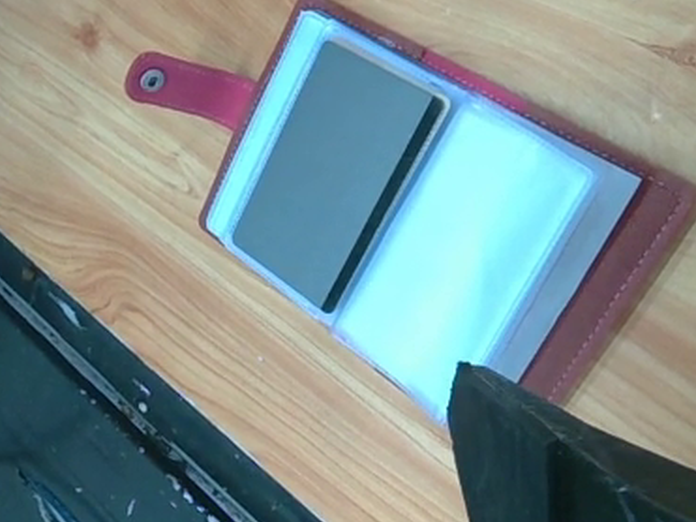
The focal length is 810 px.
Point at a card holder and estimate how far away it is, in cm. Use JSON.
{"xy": [544, 248], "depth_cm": 24.4}
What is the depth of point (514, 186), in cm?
24.9
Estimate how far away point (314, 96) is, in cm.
29.5
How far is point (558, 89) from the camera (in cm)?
25.3
